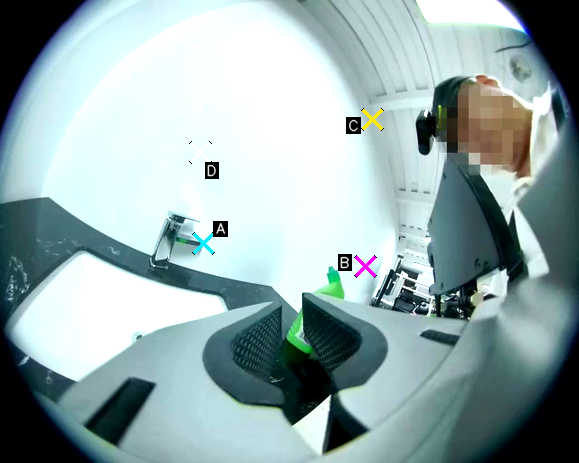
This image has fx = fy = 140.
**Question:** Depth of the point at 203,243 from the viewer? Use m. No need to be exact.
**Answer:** About 0.41 meters from the camera.

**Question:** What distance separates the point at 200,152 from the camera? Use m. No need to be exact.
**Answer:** The depth is 0.36 meters.

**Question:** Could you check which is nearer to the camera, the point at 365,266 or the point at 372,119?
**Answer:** The point at 372,119 sits closer.

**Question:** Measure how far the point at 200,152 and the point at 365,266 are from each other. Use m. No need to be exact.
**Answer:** They're about 2.02 meters apart.

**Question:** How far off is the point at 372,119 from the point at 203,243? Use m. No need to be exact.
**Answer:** It's about 1.78 meters.

